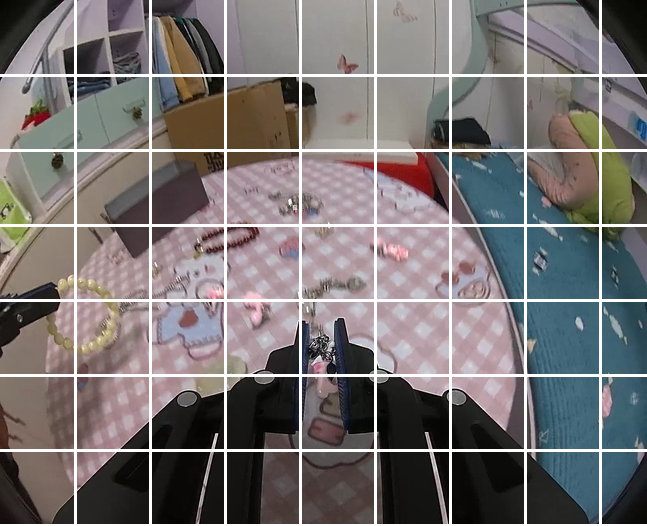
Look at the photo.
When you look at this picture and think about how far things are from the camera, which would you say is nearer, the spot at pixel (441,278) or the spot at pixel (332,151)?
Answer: spot at pixel (441,278)
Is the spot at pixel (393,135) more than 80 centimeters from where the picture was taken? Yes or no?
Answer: Yes.
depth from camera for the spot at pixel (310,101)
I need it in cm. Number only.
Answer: 114
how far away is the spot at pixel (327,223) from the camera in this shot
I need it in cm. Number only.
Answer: 27
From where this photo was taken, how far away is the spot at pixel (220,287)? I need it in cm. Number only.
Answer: 22
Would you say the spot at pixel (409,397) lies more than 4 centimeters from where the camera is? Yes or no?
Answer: Yes.
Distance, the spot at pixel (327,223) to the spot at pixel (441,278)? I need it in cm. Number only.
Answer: 14
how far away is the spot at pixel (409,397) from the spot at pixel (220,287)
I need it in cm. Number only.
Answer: 20
